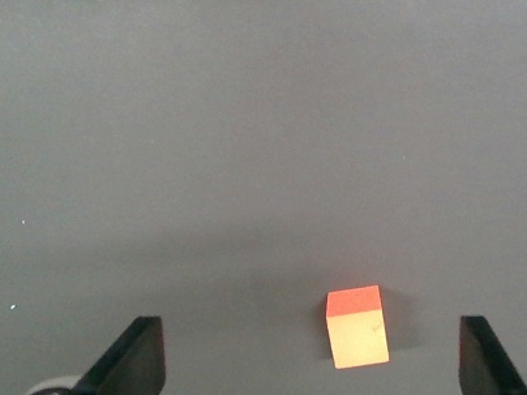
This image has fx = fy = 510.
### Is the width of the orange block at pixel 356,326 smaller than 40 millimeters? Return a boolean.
False

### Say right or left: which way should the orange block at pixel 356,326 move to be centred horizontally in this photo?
Left.

